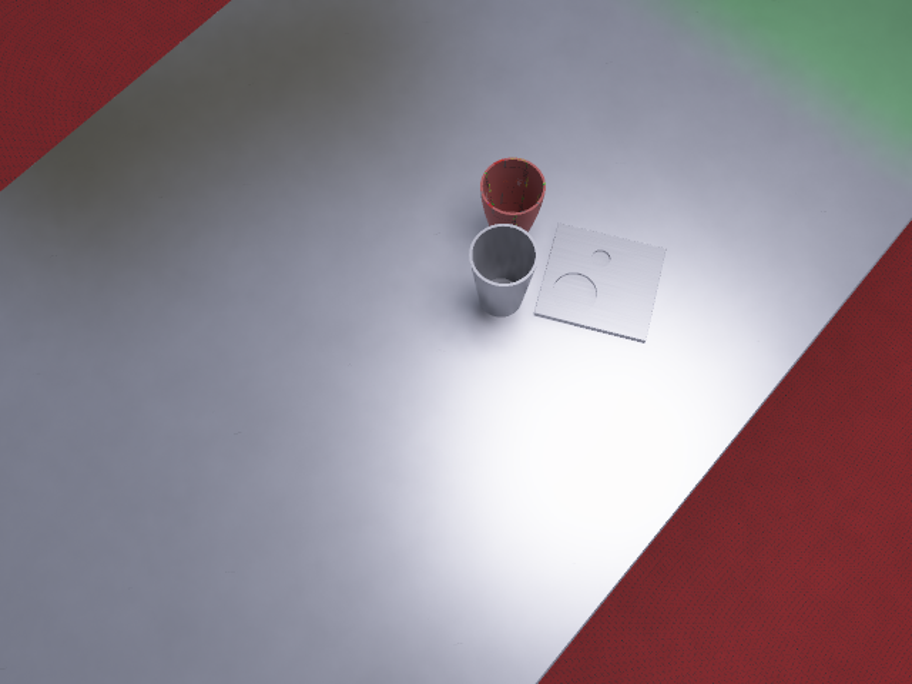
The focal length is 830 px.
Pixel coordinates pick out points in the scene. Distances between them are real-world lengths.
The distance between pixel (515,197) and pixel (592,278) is 13.0 cm.
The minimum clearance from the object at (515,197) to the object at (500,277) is 2.1 cm.
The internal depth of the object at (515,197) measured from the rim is 9.2 cm.
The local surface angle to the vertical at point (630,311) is 90°.
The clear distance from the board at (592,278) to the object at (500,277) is 1.6 cm.
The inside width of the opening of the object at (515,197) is 6.5 cm.
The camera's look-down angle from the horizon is 70°.
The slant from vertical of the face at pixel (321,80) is 90°.
